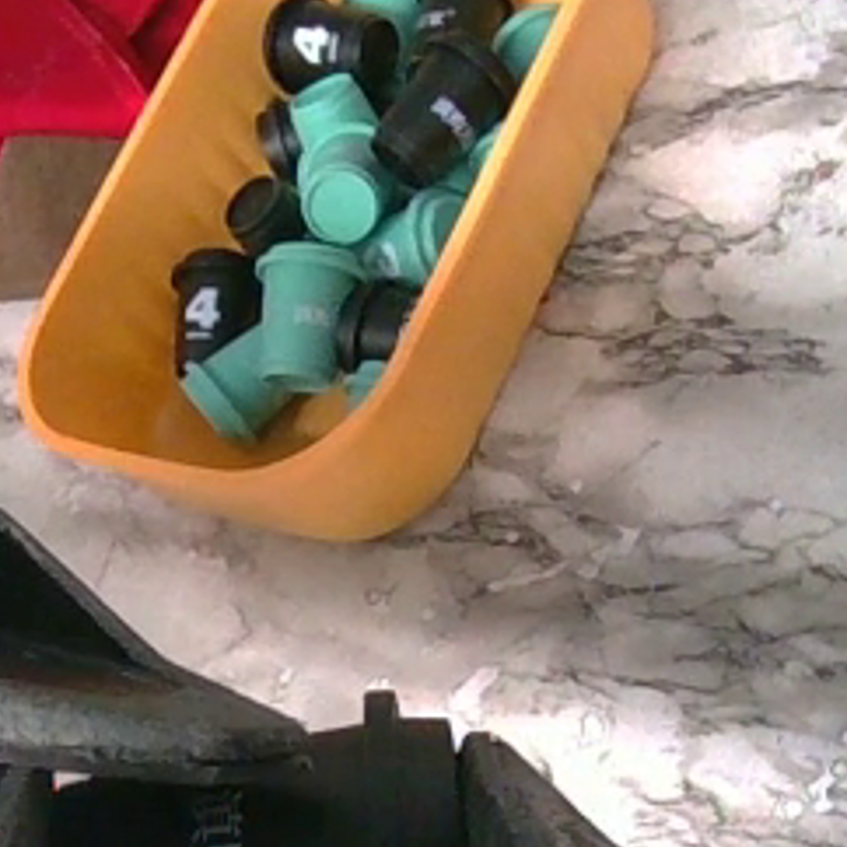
Planning a pinch grasp on the black coffee capsule at (460, 89): how wide is it?
(A) 2.2 in
(B) 1.1 in
B
Looking at this photo, is the black coffee capsule at (460, 89) or the red cloth farther from where the picture was taken?
(A) the red cloth
(B) the black coffee capsule
A
how long the black coffee capsule at (460, 89) is?
(A) 0.9 in
(B) 1.8 in
(C) 0.5 in
B
